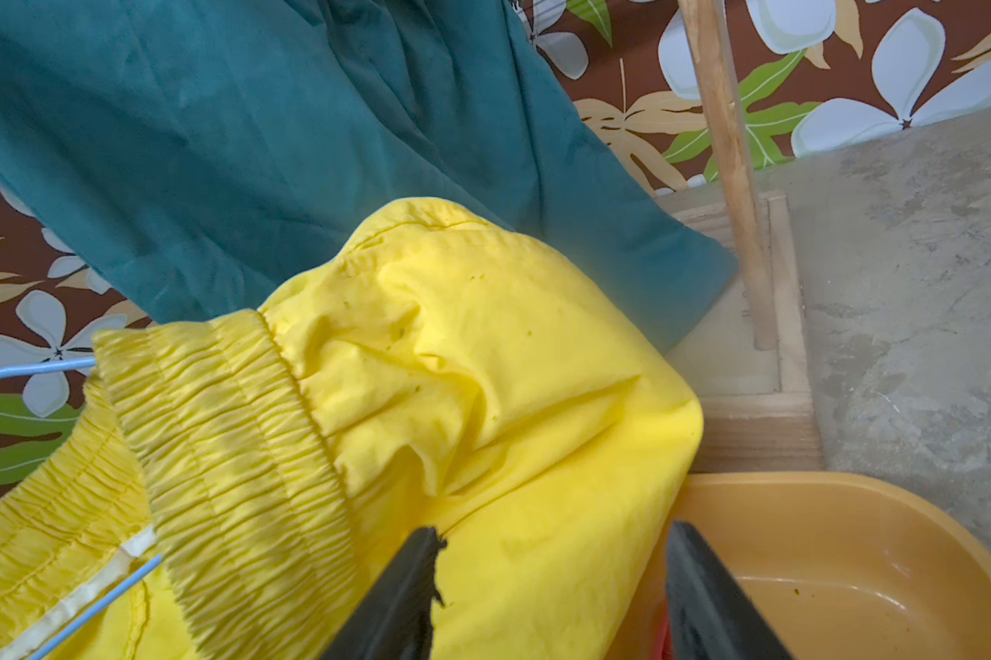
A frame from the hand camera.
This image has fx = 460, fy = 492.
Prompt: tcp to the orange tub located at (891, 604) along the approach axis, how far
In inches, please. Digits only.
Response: 3

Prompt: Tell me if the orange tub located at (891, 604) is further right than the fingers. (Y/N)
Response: Y

